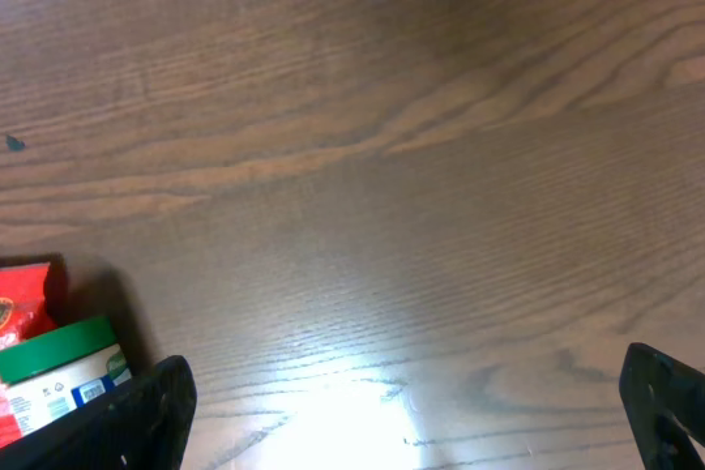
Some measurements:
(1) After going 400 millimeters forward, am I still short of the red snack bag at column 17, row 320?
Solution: no
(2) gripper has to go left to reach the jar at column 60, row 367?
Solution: yes
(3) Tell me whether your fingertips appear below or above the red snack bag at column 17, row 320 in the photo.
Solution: The fingertips appear below the red snack bag at column 17, row 320 in the photo.
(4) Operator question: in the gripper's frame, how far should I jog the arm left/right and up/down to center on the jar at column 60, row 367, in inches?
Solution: In the end effector's frame, pointing the fingers straight at the jar at column 60, row 367 calls for a shift of 8.7 inches to the left and 4.8 inches down.
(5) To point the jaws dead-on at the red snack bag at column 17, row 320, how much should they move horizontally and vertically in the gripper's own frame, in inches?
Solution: Aligning the claw with the red snack bag at column 17, row 320 in the gripper's frame takes 10.9 inches to the left and 4.4 inches down.
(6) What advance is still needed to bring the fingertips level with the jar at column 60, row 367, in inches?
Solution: The forward offset of the jar at column 60, row 367 from the gripper's fingertips along the gripper's axis is 5.5 inches.
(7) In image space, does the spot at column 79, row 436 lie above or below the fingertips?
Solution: The spot at column 79, row 436 appears below the fingertips in the picture.
